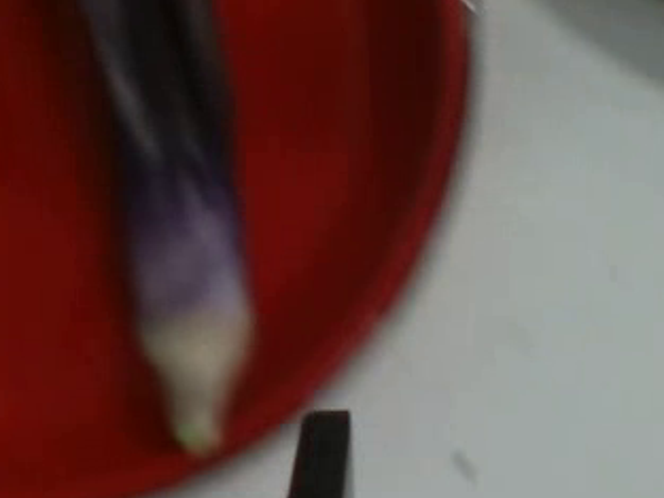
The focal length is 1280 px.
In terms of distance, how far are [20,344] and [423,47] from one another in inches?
5.44

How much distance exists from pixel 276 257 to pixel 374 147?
1.62 inches

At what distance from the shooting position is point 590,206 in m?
0.360

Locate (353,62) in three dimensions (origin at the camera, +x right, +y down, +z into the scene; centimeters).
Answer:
(0.6, -5.3, 36.2)

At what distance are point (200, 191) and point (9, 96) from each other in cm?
6.9

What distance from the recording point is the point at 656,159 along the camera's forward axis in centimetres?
36.0

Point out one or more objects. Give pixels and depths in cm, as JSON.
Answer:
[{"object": "red plate", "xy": [351, 198], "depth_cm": 35.8}, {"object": "eggplant", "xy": [138, 113], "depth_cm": 33.4}]

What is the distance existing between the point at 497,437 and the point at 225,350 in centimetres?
8.2

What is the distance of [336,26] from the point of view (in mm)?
363

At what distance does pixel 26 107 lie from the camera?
366 mm

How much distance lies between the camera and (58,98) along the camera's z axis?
1.200ft

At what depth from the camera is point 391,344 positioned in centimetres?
36.1

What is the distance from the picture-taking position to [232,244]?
0.339m

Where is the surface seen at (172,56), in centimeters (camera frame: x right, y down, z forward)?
(-4.1, -5.0, 33.3)

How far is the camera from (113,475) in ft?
1.106
